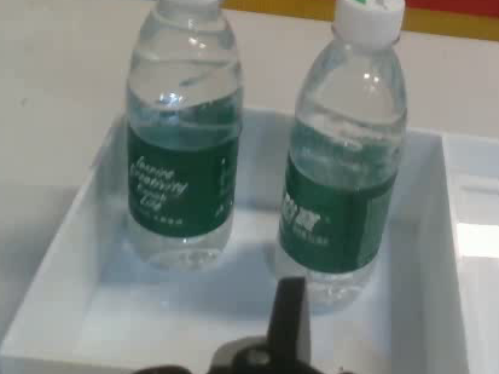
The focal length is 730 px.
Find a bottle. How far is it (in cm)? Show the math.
Location: (184, 81)
Edges: (127, 106), (242, 106)
Apparent size = 242 - 127 = 115 px
Actual size ≈ 5.8 cm
Depth = focal length * actual size / apparent size = 730 * 5.8 / 115 = 36.8 cm
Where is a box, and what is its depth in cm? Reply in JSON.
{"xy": [442, 332], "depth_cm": 37.4}
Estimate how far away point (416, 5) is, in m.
1.004
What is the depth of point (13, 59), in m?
0.590
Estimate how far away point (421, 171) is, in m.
0.469
